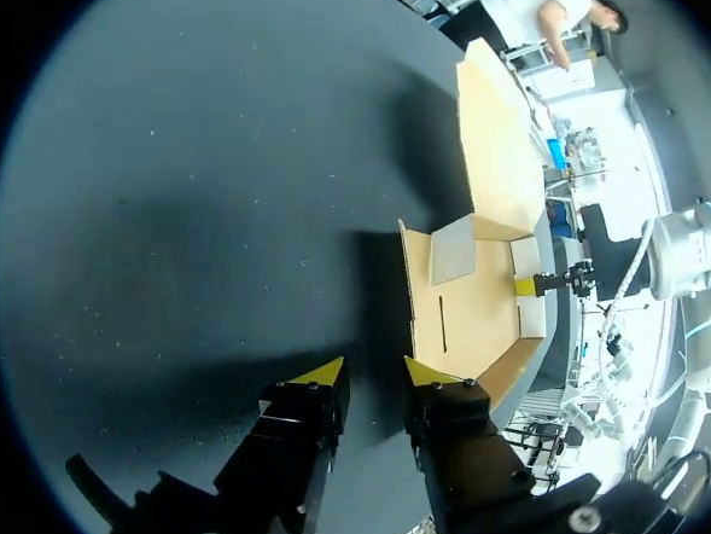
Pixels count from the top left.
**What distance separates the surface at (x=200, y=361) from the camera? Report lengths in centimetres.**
The camera is 8.6 centimetres from the surface at (x=200, y=361).

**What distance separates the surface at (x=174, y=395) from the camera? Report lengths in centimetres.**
The camera is 7.5 centimetres from the surface at (x=174, y=395).

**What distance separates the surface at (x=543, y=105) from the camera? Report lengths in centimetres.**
The camera is 105.0 centimetres from the surface at (x=543, y=105).

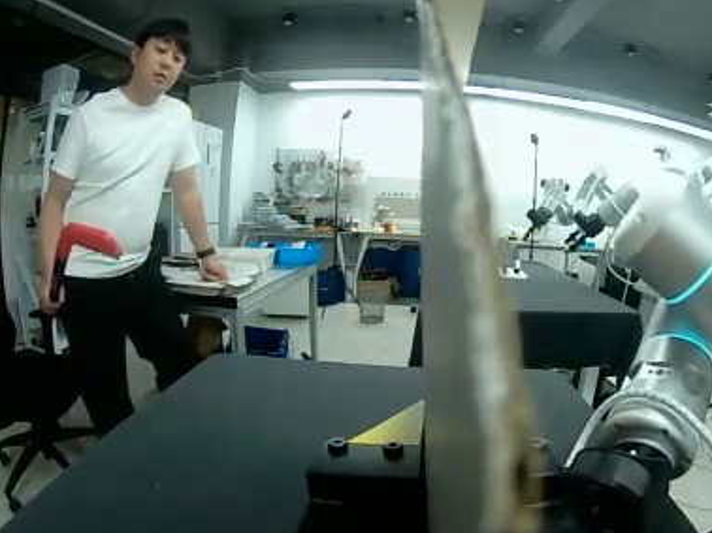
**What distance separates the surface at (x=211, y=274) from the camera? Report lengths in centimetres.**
The camera is 136.9 centimetres from the surface at (x=211, y=274).

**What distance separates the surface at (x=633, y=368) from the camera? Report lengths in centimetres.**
The camera is 31.6 centimetres from the surface at (x=633, y=368).

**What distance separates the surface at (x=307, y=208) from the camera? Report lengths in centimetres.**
The camera is 483.5 centimetres from the surface at (x=307, y=208).

